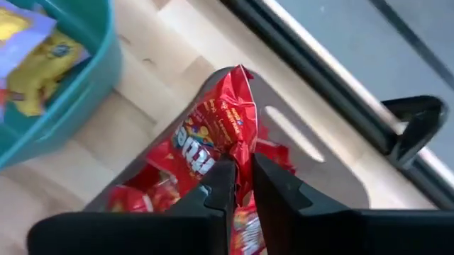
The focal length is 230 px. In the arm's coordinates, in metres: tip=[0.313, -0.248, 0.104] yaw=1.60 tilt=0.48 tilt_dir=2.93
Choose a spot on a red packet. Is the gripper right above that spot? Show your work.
Red packet: at (216, 132)
Spot straight below the gripper: (222, 158)
Gap right in the picture ≈ -0.015 m
Gap up in the picture ≈ 0.015 m
Picture right, in the arm's axes = (cos(yaw), sin(yaw)) = (cos(1.60), sin(1.60)) = (-0.029, 1.000)
Picture up, in the arm's axes = (-sin(yaw), cos(yaw)) = (-1.000, -0.029)
Move = gap right × picture right + gap up × picture up = -0.015 × (-0.029, 1.000) + 0.015 × (-1.000, -0.029) = (-0.015, -0.015) m
Goal = tip + move = (0.313, -0.248) + (-0.015, -0.015) = (0.298, -0.263) m
Distance to move = √((-0.015)² + (-0.015)²) = 0.021 m
Lined up (within 0.02 m)? 0.021 ≥ 0.02, so no
